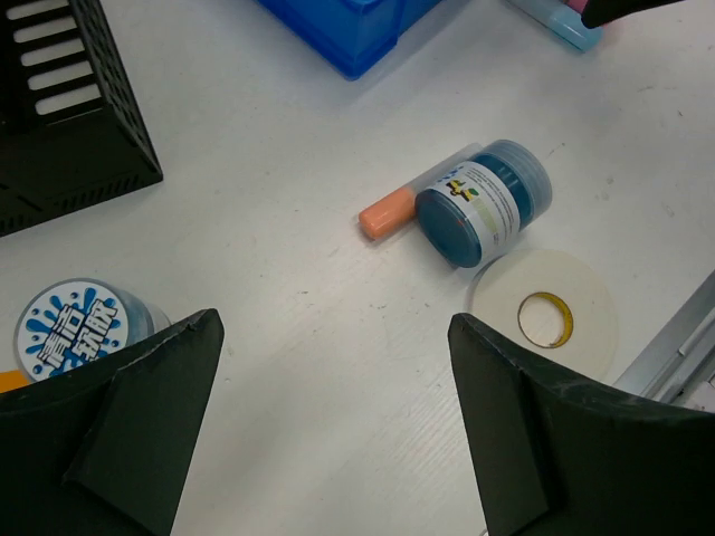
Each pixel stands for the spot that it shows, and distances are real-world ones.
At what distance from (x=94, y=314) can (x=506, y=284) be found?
27.0cm

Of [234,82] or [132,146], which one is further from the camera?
[234,82]

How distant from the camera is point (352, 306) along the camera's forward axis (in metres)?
0.320

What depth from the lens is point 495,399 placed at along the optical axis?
0.102 meters

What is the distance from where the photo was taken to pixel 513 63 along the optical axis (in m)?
0.383

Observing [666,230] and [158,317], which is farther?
[666,230]

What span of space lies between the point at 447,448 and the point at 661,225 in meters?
0.251

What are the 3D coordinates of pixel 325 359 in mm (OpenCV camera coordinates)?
(-17, 61, 310)

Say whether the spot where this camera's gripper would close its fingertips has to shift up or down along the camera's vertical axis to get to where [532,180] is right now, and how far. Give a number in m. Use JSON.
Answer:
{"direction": "up", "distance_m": 0.077}

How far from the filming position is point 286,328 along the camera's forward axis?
31.3 cm

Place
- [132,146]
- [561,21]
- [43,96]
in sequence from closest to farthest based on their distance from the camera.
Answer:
1. [132,146]
2. [43,96]
3. [561,21]

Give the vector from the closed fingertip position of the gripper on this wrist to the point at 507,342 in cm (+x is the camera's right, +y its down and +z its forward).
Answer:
(4.6, 0.1, -3.7)

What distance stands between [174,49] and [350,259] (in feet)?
0.767

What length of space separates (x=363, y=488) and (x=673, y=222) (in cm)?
32.0

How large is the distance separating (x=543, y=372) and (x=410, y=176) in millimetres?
276

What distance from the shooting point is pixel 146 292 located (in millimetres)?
314

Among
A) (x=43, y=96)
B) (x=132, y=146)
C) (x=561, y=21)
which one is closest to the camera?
(x=132, y=146)

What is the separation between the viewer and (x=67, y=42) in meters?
0.359

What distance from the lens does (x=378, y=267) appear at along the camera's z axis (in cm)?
32.9

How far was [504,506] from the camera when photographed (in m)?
0.097

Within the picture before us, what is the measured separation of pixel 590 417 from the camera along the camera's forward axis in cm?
6.2

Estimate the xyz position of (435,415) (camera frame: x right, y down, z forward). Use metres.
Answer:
(0.060, 0.100, 0.304)

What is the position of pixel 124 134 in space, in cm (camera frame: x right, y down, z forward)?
(-14.0, -8.6, 27.1)

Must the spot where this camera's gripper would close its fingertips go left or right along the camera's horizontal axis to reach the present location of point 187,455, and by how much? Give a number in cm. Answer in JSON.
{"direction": "left", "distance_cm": 4.0}

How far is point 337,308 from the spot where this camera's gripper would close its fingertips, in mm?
170

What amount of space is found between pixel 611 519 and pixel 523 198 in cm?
25.1

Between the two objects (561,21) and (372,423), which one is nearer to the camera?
(372,423)
